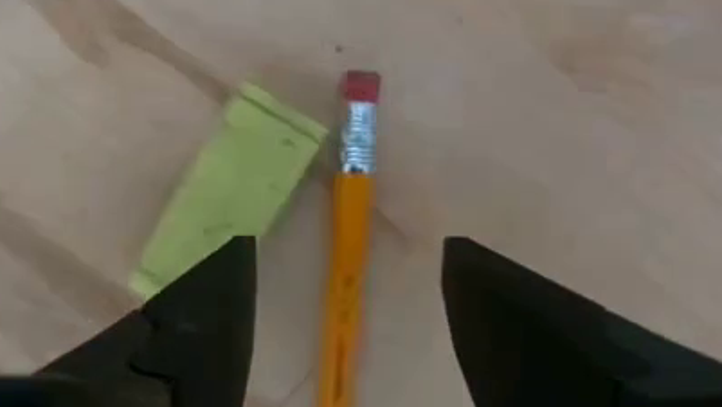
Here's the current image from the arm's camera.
**How far off is the orange pencil seen at (342, 274) from whoever took this picture?**
124 mm

**Is pixel (36, 326) in excess of 56 mm from the lens?**
Yes

**How much distance separates the camera from pixel (330, 159)?**
124 mm

